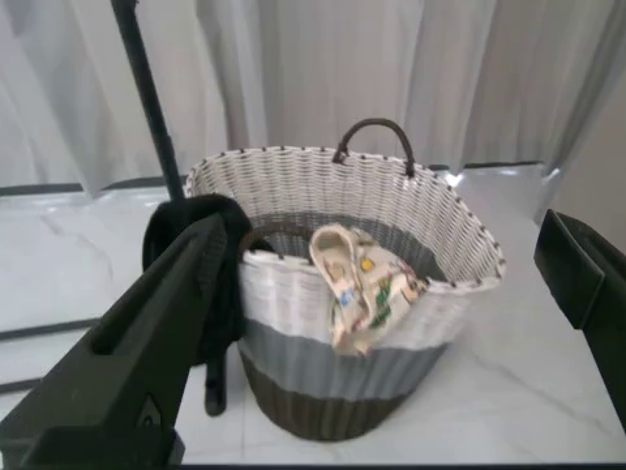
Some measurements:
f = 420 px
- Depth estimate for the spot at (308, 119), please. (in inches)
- 55.2 in from the camera.
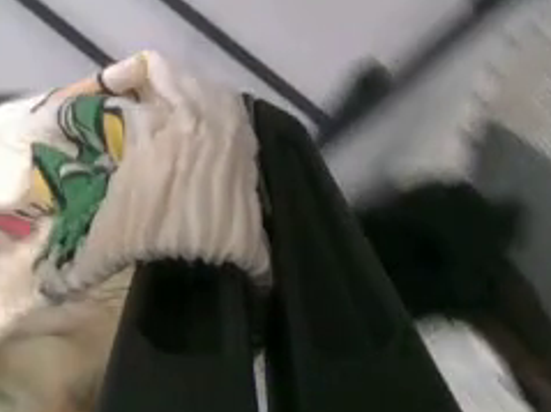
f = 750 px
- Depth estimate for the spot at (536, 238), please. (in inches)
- 36.0 in from the camera.
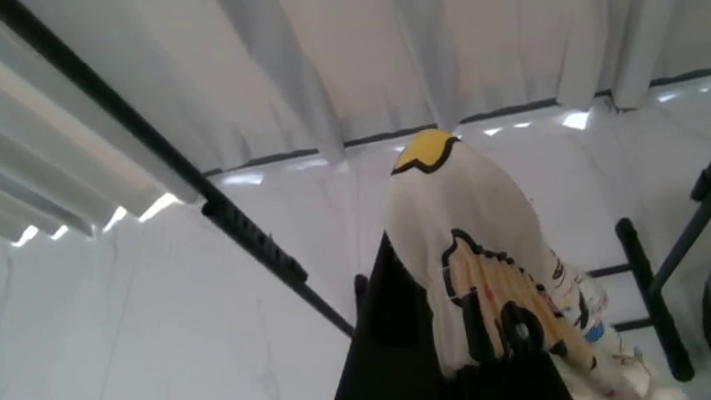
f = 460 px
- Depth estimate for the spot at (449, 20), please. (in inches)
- 47.7 in from the camera.
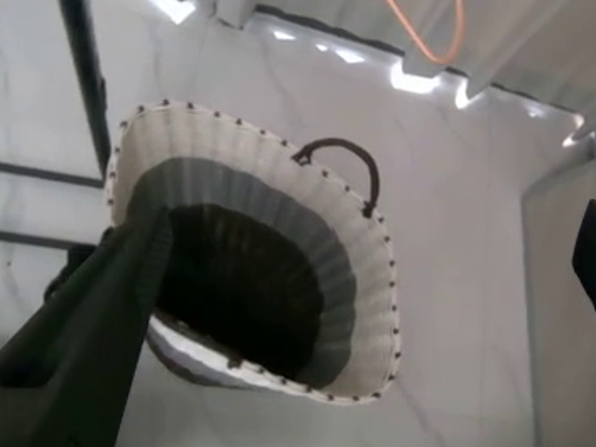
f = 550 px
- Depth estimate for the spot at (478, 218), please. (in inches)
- 55.9 in from the camera.
